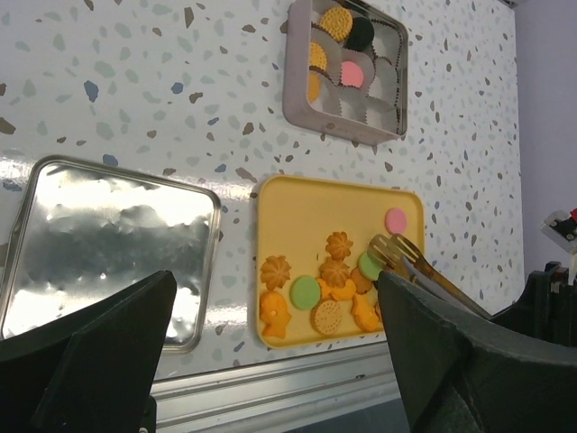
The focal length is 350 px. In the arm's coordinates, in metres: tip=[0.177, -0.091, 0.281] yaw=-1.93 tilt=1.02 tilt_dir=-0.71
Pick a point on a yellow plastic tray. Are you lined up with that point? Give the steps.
Yellow plastic tray: pixel (301, 209)
Where the gripper would land if it went straight down: (160, 259)
Gap right in the picture ~ 0.180 m
Gap up in the picture ~ 0.066 m
Picture right, in the arm's axes = (cos(yaw), sin(yaw)) = (cos(-1.93), sin(-1.93)) = (-0.352, -0.936)
Picture up, in the arm's axes = (-sin(yaw), cos(yaw)) = (0.936, -0.352)
Move = gap right * picture right + gap up * picture up = 0.180 * (-0.352, -0.936) + 0.066 * (0.936, -0.352) = (-0.002, -0.192) m
Target = tip + move = (0.177, -0.091) + (-0.002, -0.192) = (0.175, -0.283) m
Distance to move = sqrt((-0.002)**2 + (-0.192)**2) = 0.192 m
Lined up (within 0.02 m)? 0.192 >= 0.02, so no
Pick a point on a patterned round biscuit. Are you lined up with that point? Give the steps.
Patterned round biscuit: pixel (327, 313)
Where the gripper would land if it went straight down: (160, 259)
Gap right in the picture ~ 0.216 m
Gap up in the picture ~ -0.075 m
Picture right, in the arm's axes = (cos(yaw), sin(yaw)) = (cos(-1.93), sin(-1.93)) = (-0.352, -0.936)
Picture up, in the arm's axes = (-sin(yaw), cos(yaw)) = (0.936, -0.352)
Move = gap right * picture right + gap up * picture up = 0.216 * (-0.352, -0.936) + (-0.075) * (0.936, -0.352) = (-0.146, -0.176) m
Target = tip + move = (0.177, -0.091) + (-0.146, -0.176) = (0.031, -0.267) m
Distance to move = sqrt((-0.146)**2 + (-0.176)**2) = 0.229 m
Lined up (within 0.02 m)? 0.229 >= 0.02, so no
